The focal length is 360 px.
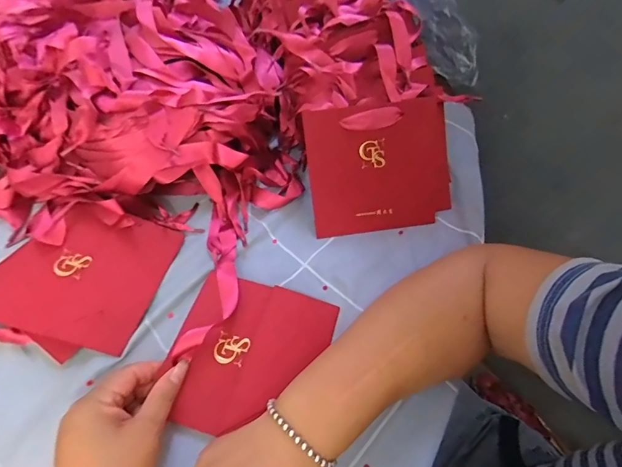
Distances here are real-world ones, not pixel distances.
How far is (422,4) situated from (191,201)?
470 millimetres

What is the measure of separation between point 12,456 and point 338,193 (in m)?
0.377

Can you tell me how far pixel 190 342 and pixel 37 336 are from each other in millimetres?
155

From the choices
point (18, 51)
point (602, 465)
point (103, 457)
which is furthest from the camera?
point (18, 51)

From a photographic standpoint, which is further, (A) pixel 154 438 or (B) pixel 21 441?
(B) pixel 21 441

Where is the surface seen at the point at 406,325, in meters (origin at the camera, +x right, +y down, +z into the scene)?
(0.076, 0.072, 0.284)

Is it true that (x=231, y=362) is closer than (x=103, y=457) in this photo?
No

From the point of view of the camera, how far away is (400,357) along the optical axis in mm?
274

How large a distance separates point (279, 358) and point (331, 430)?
0.338 ft

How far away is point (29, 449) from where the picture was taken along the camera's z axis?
1.068 feet

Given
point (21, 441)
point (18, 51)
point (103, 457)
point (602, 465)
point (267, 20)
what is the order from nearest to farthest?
point (602, 465), point (103, 457), point (21, 441), point (18, 51), point (267, 20)

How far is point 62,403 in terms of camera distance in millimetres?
348

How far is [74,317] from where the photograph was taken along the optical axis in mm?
365

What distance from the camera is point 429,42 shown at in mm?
591

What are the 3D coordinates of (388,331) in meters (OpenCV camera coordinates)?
(0.061, 0.077, 0.282)

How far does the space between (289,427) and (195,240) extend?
244 millimetres

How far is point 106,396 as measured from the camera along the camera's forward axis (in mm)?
285

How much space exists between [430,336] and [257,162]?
29.5 cm

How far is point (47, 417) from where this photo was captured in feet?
1.117

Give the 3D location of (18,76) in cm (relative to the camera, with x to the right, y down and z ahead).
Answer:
(-34.7, -18.7, 45.4)

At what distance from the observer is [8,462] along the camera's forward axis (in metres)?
0.320

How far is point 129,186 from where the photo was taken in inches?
15.87
